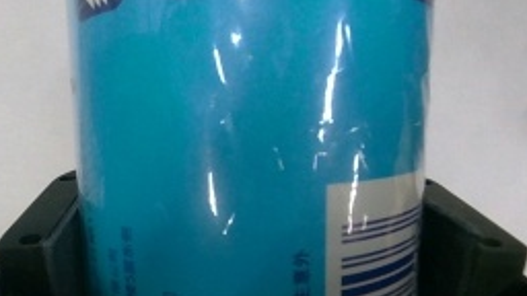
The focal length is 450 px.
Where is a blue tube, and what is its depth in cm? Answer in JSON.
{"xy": [252, 60], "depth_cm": 6.0}
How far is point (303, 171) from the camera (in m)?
0.064
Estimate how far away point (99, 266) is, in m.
0.076
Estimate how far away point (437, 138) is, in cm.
19.4
